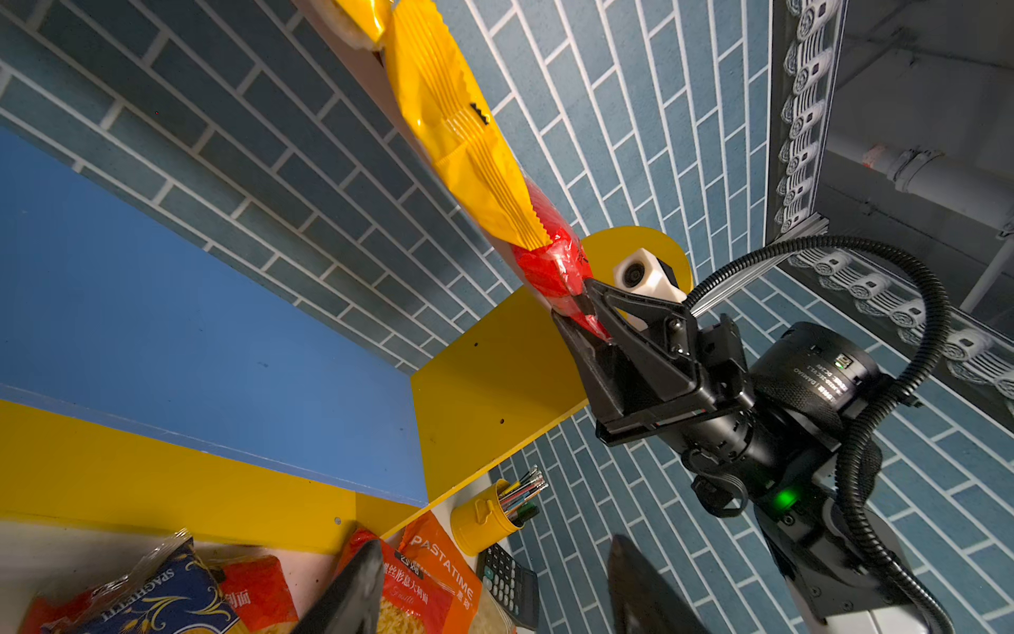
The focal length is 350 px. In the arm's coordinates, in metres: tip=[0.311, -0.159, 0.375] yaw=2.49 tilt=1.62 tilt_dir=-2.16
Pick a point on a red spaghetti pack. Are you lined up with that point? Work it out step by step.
Red spaghetti pack: at (557, 269)
Going straight down, the gripper lands: below the image
Error right in the image ≈ -0.017 m
Error up in the image ≈ 0.113 m
Image right, in the arm's axes = (cos(yaw), sin(yaw)) = (cos(2.49), sin(2.49)) = (-0.795, 0.606)
Image up, in the arm's axes = (-sin(yaw), cos(yaw)) = (-0.606, -0.795)
Move = error right * image right + error up * image up = -0.017 * (-0.795, 0.606) + 0.113 * (-0.606, -0.795) = (-0.055, -0.100) m
Goal = tip + move = (0.311, -0.159) + (-0.055, -0.100) = (0.256, -0.259) m
Length of the move = sqrt((-0.055)^2 + (-0.100)^2) = 0.114 m
Lined up (within 0.02 m)? 0.114 >= 0.02, so no
